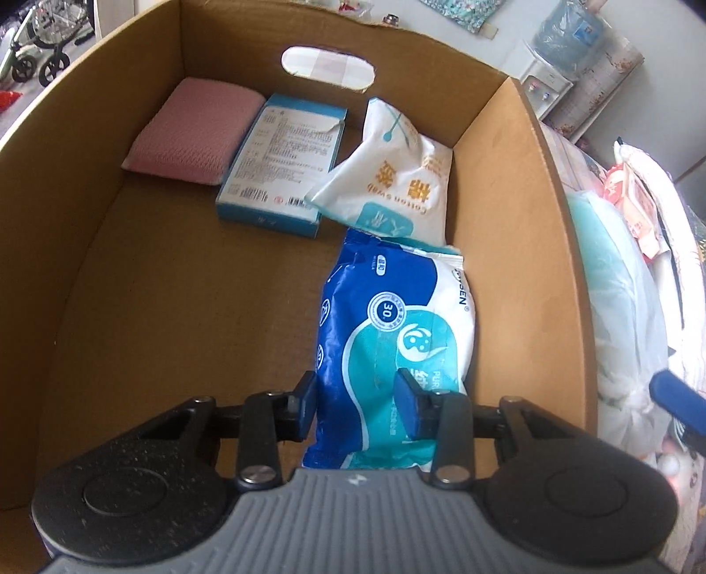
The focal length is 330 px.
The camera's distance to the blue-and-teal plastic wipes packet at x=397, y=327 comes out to 6.5 inches.
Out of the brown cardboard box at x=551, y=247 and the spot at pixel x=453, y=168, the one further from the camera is the spot at pixel x=453, y=168.
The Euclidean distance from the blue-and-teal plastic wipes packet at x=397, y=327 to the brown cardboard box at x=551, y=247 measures 3.5 inches.
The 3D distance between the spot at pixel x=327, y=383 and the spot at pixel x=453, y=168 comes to 8.6 inches.
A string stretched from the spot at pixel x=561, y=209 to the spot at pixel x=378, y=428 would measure 5.6 inches.
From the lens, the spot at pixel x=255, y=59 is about 8.4 inches away.
